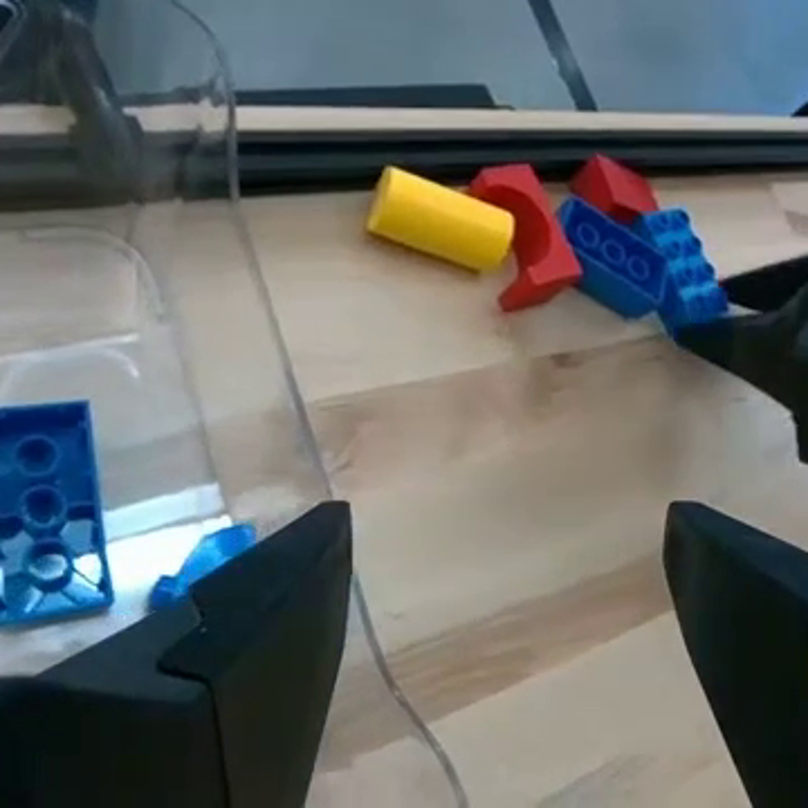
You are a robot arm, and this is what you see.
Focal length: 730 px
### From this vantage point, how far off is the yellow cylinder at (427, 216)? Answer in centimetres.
31.6 cm

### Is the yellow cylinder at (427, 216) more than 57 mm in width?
No

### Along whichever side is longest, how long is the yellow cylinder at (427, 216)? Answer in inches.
2.5 in

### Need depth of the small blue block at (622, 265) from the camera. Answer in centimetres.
36.5 cm

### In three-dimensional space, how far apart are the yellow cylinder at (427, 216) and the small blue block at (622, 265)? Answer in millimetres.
110 mm

